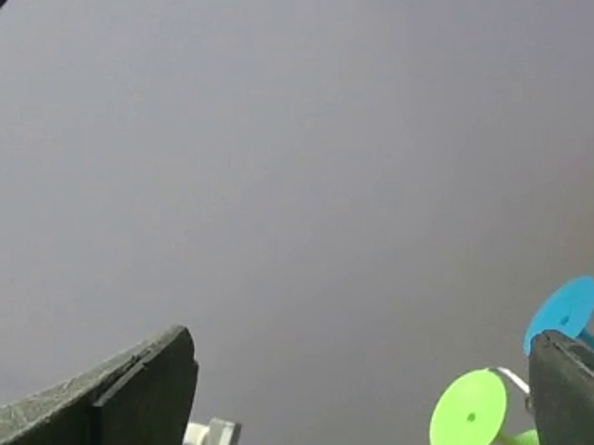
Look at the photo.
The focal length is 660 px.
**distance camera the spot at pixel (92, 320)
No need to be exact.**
Its depth is about 84 cm.

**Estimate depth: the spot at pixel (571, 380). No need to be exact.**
10 cm or so.

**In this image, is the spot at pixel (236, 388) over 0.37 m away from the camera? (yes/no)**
yes

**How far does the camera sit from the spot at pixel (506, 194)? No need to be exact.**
79 cm, roughly.

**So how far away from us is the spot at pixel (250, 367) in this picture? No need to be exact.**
Close to 85 cm.

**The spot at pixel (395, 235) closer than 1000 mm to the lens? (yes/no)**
yes

